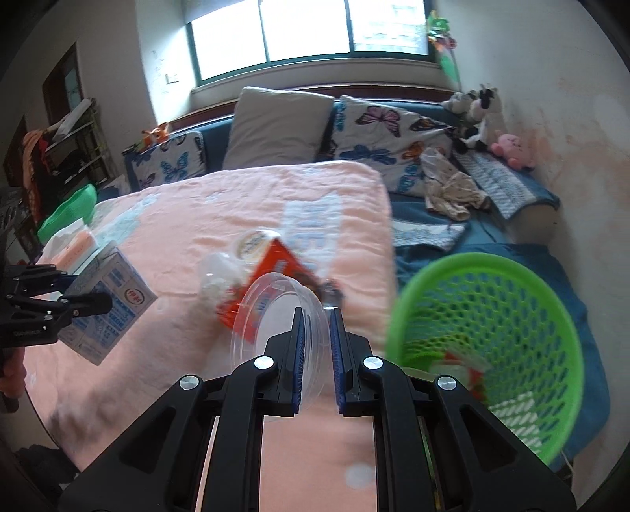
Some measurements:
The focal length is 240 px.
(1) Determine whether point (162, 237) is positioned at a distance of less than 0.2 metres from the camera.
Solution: no
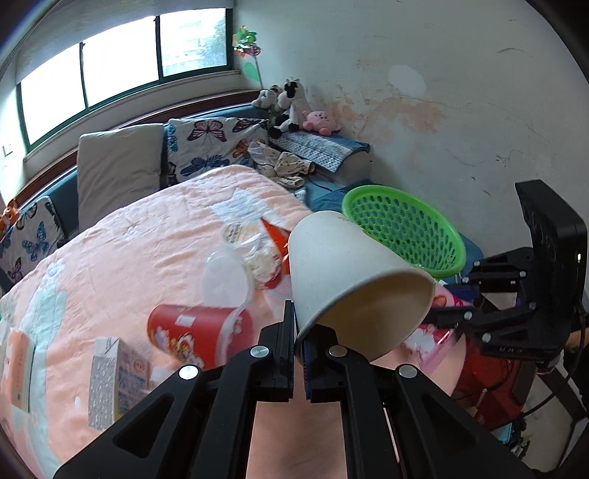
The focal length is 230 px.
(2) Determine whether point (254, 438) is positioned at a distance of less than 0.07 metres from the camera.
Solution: no
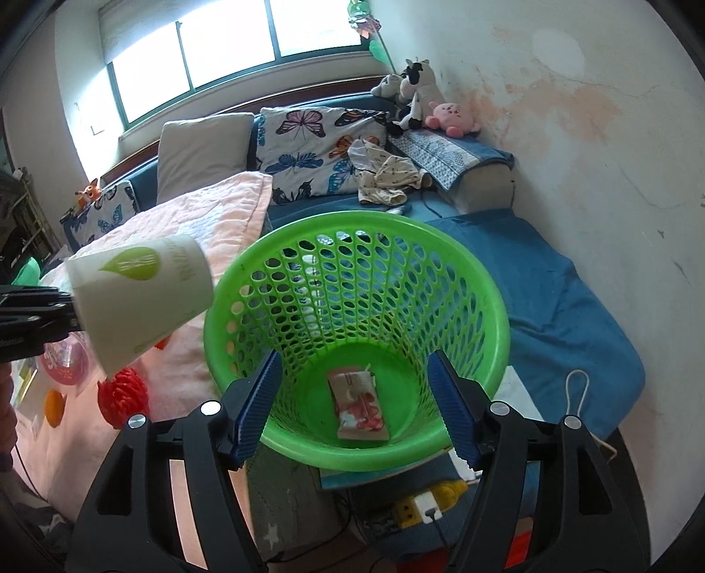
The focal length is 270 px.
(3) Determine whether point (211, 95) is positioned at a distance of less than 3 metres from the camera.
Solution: yes
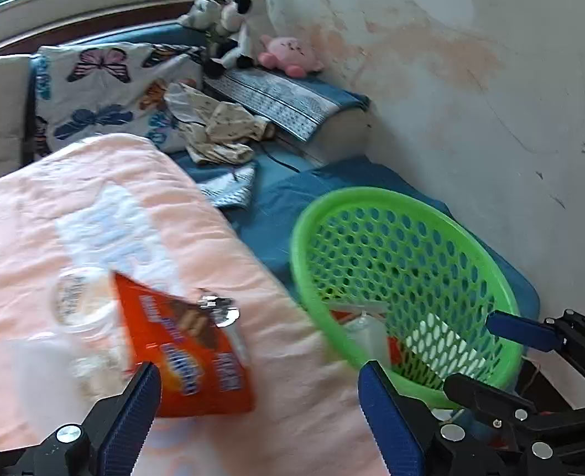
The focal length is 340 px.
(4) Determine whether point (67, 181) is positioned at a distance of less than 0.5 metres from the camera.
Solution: yes
